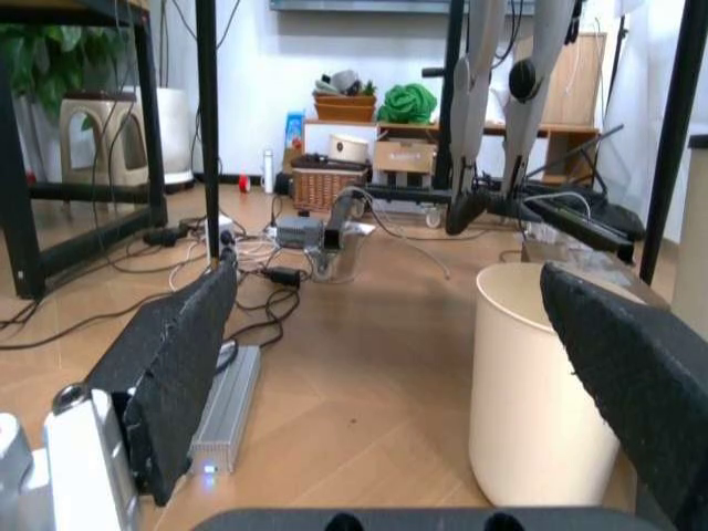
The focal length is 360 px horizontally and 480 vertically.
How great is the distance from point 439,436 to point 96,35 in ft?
8.765

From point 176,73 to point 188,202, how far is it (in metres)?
0.922

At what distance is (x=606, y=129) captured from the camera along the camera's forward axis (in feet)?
6.879

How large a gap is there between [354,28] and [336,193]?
990 millimetres

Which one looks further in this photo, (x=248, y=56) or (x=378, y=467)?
(x=248, y=56)

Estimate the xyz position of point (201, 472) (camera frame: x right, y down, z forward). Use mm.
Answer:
(-248, 252, 579)

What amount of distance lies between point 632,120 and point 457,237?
3.517 feet

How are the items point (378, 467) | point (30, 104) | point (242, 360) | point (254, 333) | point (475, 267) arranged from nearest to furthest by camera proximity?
point (378, 467), point (242, 360), point (254, 333), point (475, 267), point (30, 104)

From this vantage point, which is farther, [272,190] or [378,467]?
[272,190]

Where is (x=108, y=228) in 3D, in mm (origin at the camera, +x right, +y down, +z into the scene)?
(-958, -113, 1385)

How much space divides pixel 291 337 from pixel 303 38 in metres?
2.054

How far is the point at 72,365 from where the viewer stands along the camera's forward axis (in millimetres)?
806

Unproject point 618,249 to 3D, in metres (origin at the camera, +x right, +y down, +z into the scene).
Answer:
(0.872, -0.043, 1.168)

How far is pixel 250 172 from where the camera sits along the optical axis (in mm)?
2725

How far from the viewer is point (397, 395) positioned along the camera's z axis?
0.767 meters

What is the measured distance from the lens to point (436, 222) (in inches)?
75.41

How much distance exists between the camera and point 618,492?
570mm

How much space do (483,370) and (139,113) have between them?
7.548 ft

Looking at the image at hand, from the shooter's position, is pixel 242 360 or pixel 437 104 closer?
pixel 242 360

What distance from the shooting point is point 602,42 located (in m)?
2.086

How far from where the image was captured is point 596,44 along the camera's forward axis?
209.3 cm

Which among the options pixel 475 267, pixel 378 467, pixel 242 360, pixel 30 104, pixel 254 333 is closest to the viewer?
pixel 378 467

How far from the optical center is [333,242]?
122.0 cm
